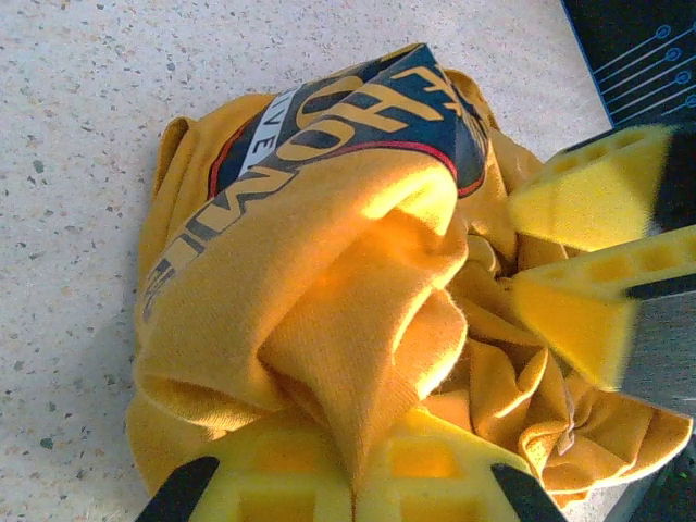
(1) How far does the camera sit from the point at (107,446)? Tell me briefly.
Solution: The range from the camera to the point at (107,446) is 15.5 centimeters.
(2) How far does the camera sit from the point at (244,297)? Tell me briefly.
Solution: The range from the camera to the point at (244,297) is 7.4 centimeters.
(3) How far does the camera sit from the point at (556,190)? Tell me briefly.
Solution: The range from the camera to the point at (556,190) is 17.2 centimeters.
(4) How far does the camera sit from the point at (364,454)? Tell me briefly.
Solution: The range from the camera to the point at (364,454) is 6.4 centimeters.
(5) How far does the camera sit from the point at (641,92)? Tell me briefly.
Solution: The range from the camera to the point at (641,92) is 63.1 centimeters.
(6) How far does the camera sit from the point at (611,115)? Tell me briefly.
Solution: The range from the camera to the point at (611,115) is 66.4 centimeters.
